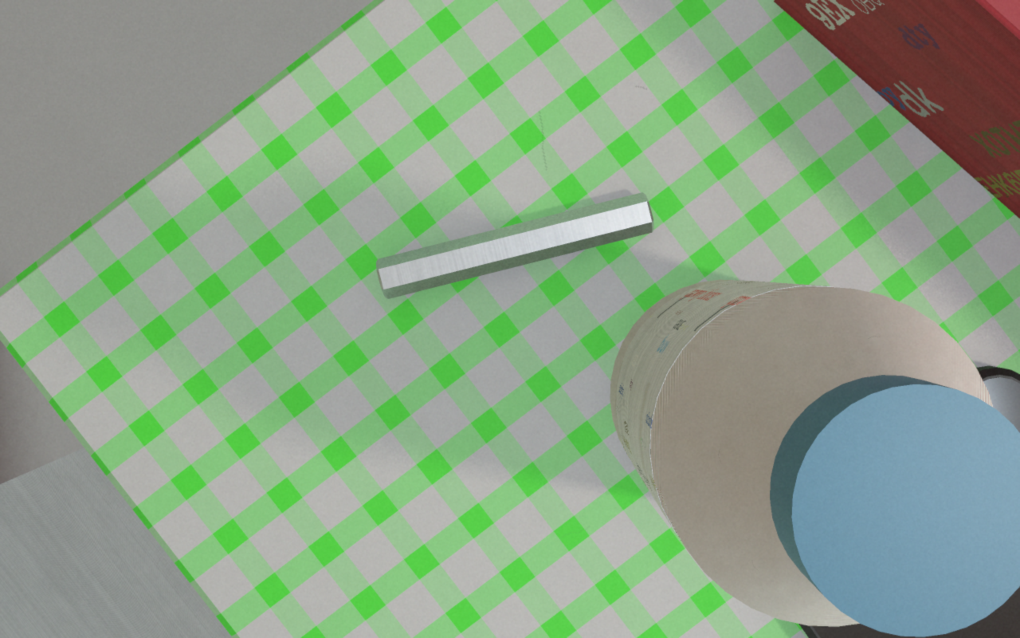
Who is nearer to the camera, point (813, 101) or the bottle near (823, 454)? The bottle near (823, 454)
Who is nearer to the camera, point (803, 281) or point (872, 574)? Point (872, 574)
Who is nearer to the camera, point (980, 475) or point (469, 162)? Point (980, 475)
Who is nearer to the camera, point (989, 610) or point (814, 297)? Point (989, 610)
